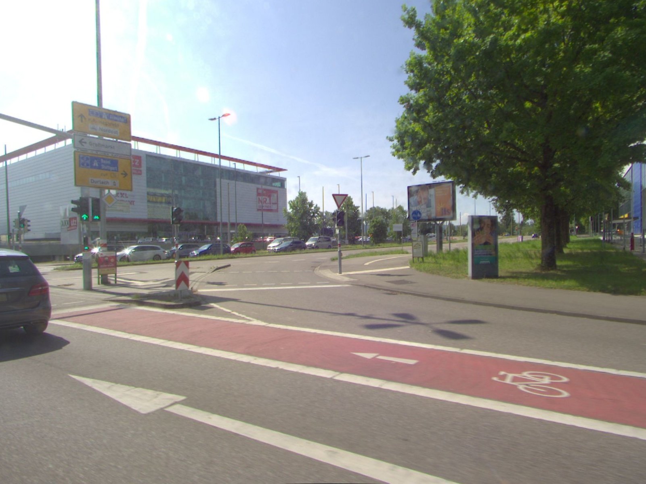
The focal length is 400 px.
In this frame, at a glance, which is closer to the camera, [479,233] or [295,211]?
[479,233]

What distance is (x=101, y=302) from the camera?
11.1m

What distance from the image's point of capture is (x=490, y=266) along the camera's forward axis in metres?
15.8

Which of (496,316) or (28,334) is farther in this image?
(496,316)

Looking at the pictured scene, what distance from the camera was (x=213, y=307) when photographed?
10089 millimetres

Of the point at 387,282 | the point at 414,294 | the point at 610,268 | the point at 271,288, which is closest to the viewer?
the point at 414,294

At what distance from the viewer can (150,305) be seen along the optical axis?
10.5 metres

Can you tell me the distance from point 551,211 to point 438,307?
33.9ft

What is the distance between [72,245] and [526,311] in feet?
179

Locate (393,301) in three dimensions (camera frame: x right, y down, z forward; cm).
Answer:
(198, 162, 1109)

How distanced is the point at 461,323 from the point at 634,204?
2766cm

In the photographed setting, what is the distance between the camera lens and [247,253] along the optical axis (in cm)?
3858

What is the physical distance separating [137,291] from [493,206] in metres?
39.1

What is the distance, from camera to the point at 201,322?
8171mm

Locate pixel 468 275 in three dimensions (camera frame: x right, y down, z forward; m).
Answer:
(5.98, 1.32, 16.17)

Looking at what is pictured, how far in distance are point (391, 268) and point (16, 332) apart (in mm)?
16384

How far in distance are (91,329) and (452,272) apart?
1402cm

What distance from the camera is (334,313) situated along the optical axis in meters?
9.22

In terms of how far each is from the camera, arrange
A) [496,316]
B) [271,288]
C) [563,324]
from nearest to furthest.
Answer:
[563,324] → [496,316] → [271,288]

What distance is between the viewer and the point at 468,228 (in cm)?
1547

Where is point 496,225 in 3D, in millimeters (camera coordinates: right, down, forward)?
(6990, -652, 15875)

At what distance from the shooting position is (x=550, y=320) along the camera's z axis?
8.35 metres

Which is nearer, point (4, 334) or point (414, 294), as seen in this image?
point (4, 334)
